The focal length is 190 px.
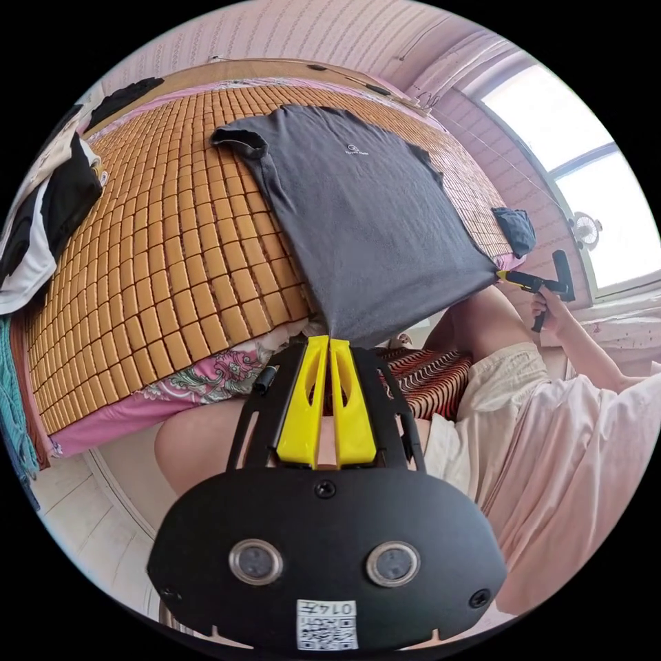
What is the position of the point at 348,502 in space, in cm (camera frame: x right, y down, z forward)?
(0.4, 4.6, 4.2)

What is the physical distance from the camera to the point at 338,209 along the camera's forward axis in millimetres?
269

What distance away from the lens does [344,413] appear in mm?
75

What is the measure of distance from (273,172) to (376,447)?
0.36m

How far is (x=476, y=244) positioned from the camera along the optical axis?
1.400 ft

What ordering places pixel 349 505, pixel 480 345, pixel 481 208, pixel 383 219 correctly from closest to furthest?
pixel 349 505
pixel 383 219
pixel 480 345
pixel 481 208

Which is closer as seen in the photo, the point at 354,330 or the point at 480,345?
the point at 354,330

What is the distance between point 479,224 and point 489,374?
0.51 meters

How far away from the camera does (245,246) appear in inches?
8.46

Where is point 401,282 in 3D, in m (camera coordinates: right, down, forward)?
(0.110, -0.087, 0.295)

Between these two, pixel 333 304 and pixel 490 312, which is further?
pixel 490 312

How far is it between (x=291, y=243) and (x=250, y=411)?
0.739 feet

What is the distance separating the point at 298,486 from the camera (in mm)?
46

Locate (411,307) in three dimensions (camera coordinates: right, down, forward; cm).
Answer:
(13.1, -4.9, 30.7)

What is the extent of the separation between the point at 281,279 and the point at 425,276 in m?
0.25

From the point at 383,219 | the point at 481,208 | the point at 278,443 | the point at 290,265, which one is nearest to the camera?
the point at 278,443

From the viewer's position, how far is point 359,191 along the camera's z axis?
0.956ft

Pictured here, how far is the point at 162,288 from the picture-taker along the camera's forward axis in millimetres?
172

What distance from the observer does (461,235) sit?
15.48 inches

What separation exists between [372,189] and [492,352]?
431 millimetres

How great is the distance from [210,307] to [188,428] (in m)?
0.15

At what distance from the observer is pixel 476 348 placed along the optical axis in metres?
0.40
